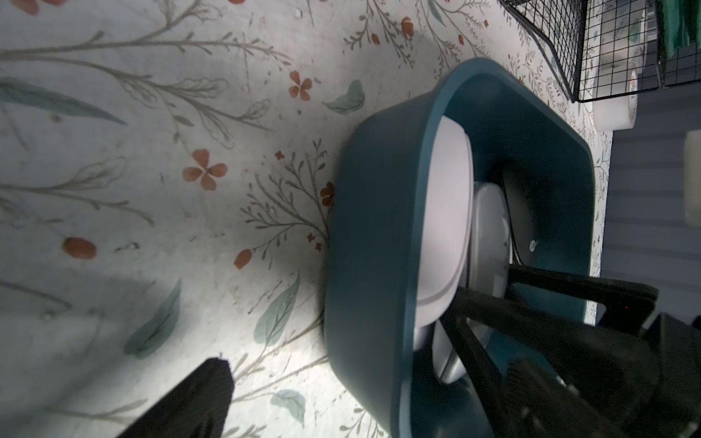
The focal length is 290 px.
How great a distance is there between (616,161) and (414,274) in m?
0.777

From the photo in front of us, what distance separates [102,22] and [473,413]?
0.219 metres

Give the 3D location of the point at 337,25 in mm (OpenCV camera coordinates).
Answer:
(-6, -91, 142)

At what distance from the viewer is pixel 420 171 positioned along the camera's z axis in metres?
0.090

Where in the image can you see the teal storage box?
[372, 224]

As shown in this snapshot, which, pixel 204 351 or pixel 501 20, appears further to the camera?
pixel 501 20

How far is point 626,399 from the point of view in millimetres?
86

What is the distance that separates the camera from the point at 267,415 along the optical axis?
138mm

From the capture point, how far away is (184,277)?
112 mm

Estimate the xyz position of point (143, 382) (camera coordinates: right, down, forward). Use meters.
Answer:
(-0.072, 0.053, 0.107)

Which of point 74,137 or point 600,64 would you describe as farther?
point 600,64

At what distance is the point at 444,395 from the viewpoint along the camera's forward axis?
165mm

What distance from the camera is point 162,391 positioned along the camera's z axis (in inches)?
4.37

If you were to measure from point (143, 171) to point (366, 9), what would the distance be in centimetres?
13.0

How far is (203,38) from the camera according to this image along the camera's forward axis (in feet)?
0.351

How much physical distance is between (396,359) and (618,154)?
2.588 feet

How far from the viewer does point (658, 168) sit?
22.03 inches

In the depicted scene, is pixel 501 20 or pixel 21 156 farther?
pixel 501 20
